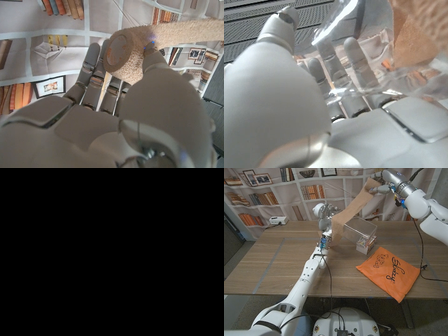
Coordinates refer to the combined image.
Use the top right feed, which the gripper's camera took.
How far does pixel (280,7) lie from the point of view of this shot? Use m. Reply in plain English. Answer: Measured from the camera, pixel (280,7) is 1.20 metres away.
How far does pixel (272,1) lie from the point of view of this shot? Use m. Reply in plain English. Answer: Measured from the camera, pixel (272,1) is 1.14 metres away.
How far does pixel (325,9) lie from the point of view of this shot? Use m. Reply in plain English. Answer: Measured from the camera, pixel (325,9) is 1.38 metres away.
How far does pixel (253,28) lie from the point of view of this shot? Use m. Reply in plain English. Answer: Measured from the camera, pixel (253,28) is 1.22 metres away.
